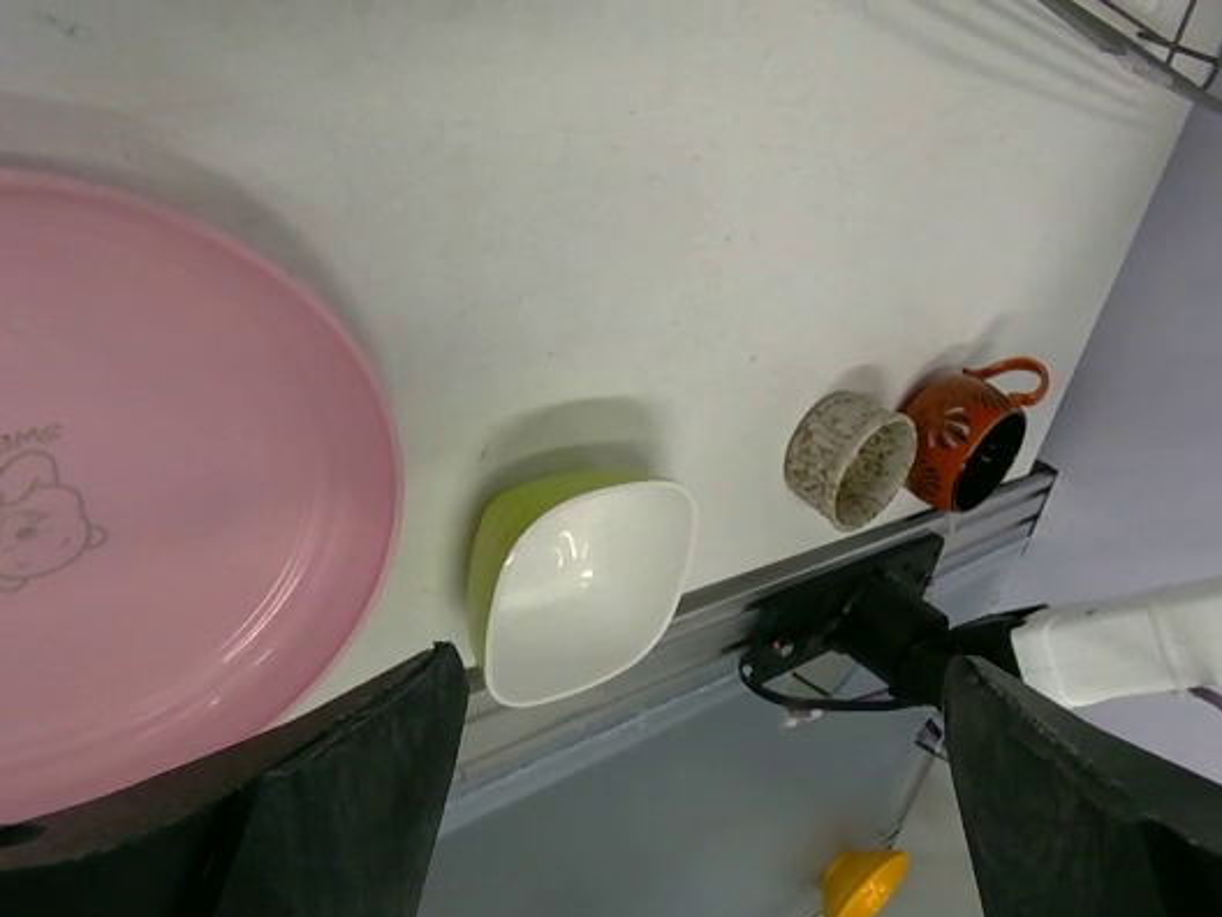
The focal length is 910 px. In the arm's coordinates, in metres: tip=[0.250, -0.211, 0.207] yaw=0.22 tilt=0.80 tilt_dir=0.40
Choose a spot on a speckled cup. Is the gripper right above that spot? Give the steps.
Speckled cup: pixel (850, 452)
Where the gripper would land: (242, 297)
Error right in the picture ≈ 0.248 m
Error up in the picture ≈ -0.166 m
Picture right, in the arm's axes = (cos(yaw), sin(yaw)) = (cos(0.22), sin(0.22)) = (0.976, 0.218)
Picture up, in the arm's axes = (-sin(yaw), cos(yaw)) = (-0.218, 0.976)
Move = error right · picture right + error up · picture up = 0.248 · (0.976, 0.218) + (-0.166) · (-0.218, 0.976) = (0.278, -0.108) m
Goal = tip + move = (0.250, -0.211) + (0.278, -0.108) = (0.528, -0.319) m
Distance to move = √(0.278² + (-0.108)²) = 0.298 m
Lined up (within 0.02 m)? 0.298 ≥ 0.02, so no
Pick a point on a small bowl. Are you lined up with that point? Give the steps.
Small bowl: pixel (579, 573)
Where the gripper would land: (242, 297)
Error right in the picture ≈ 0.099 m
Error up in the picture ≈ -0.178 m
Picture right, in the arm's axes = (cos(yaw), sin(yaw)) = (cos(0.22), sin(0.22)) = (0.976, 0.218)
Picture up, in the arm's axes = (-sin(yaw), cos(yaw)) = (-0.218, 0.976)
Move = error right · picture right + error up · picture up = 0.099 · (0.976, 0.218) + (-0.178) · (-0.218, 0.976) = (0.135, -0.152) m
Goal = tip + move = (0.250, -0.211) + (0.135, -0.152) = (0.385, -0.363) m
Distance to move = √(0.135² + (-0.152)²) = 0.203 m
Lined up (within 0.02 m)? 0.203 ≥ 0.02, so no
